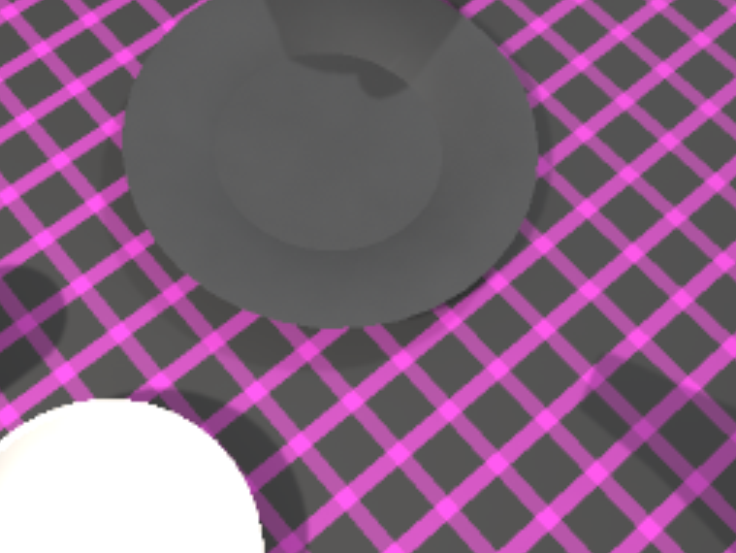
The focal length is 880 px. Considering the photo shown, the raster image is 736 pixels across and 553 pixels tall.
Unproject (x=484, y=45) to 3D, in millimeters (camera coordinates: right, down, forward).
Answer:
(48, -97, 382)

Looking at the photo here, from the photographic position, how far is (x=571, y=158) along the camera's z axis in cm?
38.2

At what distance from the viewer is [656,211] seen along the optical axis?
37.6cm

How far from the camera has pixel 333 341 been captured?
1.103 feet

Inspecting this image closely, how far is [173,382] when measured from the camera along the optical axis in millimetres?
322

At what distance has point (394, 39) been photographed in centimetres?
38.4

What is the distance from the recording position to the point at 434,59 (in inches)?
15.02

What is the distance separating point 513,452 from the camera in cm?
32.8

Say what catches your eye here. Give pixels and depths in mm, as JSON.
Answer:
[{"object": "plate", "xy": [330, 149], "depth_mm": 365}]

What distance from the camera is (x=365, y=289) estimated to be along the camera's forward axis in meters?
0.334
